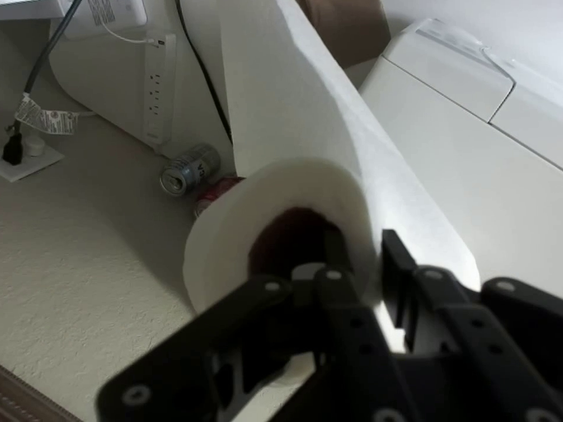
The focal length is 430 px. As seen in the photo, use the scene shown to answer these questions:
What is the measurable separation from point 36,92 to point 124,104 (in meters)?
0.192

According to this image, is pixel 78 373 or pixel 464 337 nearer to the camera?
pixel 464 337

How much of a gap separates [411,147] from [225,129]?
0.481m

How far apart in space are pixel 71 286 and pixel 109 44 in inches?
18.39

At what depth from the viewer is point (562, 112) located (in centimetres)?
33.7

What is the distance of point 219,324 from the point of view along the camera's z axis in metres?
0.103

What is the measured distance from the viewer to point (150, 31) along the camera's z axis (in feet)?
2.454

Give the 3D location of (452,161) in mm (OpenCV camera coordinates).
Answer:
(146, -42, 370)

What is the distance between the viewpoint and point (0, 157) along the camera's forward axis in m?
0.681

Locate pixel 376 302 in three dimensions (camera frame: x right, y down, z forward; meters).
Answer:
(0.034, 0.033, 0.154)

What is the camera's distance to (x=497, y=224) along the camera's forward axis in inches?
14.99

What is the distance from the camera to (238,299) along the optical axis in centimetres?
11.4

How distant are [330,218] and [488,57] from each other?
1.205ft

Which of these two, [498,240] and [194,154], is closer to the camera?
[498,240]

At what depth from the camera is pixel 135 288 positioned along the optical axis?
600 millimetres

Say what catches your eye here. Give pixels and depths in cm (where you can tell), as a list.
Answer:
- microwave (521, 193): 36.4 cm
- roll (219, 252)

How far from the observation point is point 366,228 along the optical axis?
15.9 cm

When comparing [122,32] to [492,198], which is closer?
[492,198]
